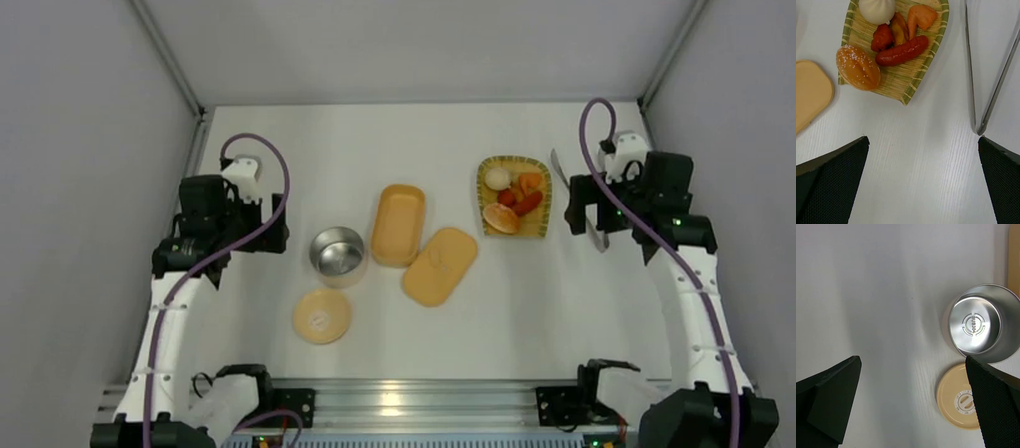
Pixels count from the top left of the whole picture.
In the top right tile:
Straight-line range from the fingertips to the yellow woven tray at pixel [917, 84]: 7 in.
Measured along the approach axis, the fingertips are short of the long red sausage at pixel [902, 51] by 7 in.
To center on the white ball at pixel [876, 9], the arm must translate left.
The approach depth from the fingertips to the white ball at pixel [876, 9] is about 9 in.
